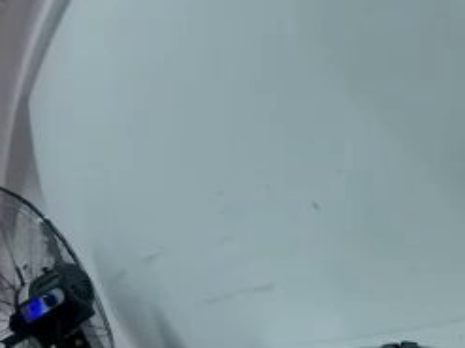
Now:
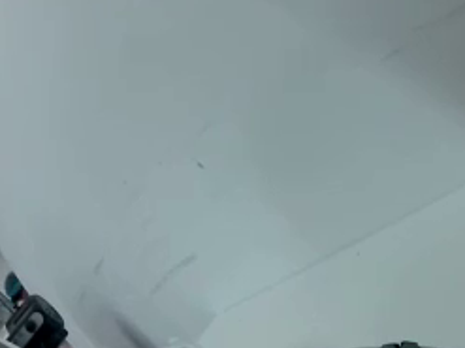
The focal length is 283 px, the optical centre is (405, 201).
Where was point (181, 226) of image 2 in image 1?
[267, 256]
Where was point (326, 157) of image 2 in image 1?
[453, 238]
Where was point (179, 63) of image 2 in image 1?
[324, 101]
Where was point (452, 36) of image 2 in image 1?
out of view
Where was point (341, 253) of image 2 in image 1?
[434, 329]
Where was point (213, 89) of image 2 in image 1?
[355, 140]
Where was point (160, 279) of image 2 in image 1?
[220, 295]
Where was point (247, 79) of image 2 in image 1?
[395, 143]
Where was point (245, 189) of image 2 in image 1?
[356, 244]
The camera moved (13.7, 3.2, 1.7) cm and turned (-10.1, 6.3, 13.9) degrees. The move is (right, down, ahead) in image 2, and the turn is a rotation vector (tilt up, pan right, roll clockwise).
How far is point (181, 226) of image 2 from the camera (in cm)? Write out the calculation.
Same point in image 1: (267, 256)
Lens distortion: too large to triangulate
Estimated depth ~ 44.8 cm
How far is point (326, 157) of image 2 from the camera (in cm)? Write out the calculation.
Same point in image 1: (453, 238)
Lens distortion: small
With the camera's turn undone = (453, 238) rotated by (10.1, -6.3, -13.9) degrees = (423, 180)
Parallax in x = 423 - 326 = 97 px
Pixels from centre = 423 - 405 = 18 px
Depth = (focal length * move right - pixels from centre * move ahead) / parallax = (283 * 13.7 - 18 * 1.7) / 97 = (3877.1 - 30.6) / 97 = 3846.5 / 97 = 39.7 cm
